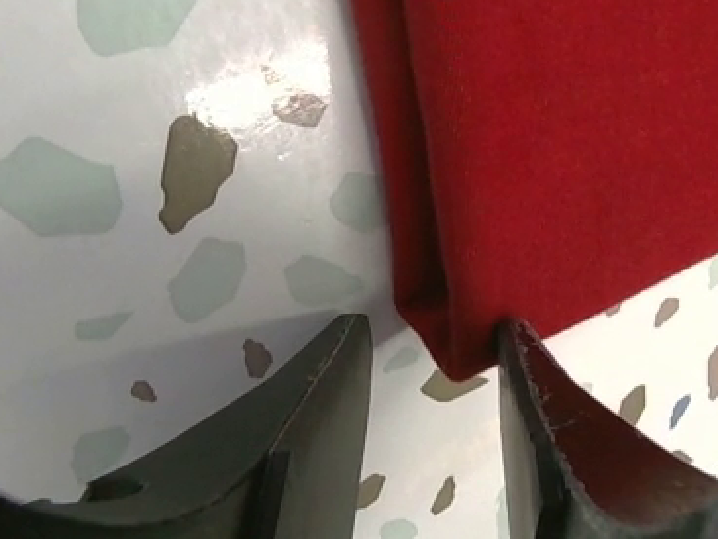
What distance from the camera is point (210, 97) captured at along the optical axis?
0.406 feet

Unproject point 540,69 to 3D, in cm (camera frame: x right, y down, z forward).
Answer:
(3.4, -3.8, 13.8)

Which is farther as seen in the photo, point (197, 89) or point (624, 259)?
point (624, 259)

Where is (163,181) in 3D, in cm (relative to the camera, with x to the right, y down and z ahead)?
(-3.0, -1.4, 12.6)

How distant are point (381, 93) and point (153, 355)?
0.06 meters

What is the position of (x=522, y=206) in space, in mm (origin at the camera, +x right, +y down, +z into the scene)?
(32, -12, 148)

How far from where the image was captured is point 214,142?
12.7cm

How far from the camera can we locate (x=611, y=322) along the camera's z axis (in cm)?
19.3

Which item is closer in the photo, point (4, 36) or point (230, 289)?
point (4, 36)

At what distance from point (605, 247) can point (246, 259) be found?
7.6 centimetres

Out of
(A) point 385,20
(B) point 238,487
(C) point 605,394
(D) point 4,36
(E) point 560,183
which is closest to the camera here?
(B) point 238,487

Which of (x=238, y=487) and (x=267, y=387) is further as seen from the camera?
(x=267, y=387)

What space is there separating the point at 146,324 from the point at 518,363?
0.06 metres

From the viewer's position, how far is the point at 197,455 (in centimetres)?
8.6

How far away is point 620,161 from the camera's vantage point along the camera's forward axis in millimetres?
154

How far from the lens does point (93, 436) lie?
0.14 metres

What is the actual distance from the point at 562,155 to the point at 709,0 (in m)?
0.05

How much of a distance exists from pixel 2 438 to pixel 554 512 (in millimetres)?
96

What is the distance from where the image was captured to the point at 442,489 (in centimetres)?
18.5

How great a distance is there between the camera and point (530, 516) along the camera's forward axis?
80 mm

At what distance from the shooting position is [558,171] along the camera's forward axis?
0.487 ft

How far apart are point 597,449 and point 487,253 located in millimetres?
69

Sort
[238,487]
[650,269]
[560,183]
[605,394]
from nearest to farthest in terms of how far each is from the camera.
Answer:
[238,487] → [560,183] → [650,269] → [605,394]
